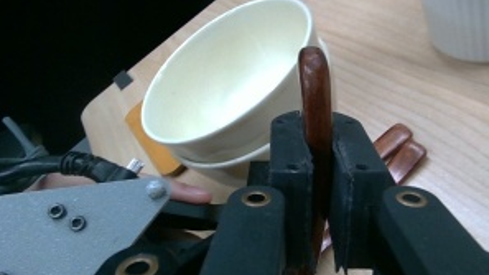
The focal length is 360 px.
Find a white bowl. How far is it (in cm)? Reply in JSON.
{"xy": [223, 88], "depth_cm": 27.0}
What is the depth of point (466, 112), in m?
0.22
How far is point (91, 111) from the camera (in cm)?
46.5
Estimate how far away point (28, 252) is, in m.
0.11
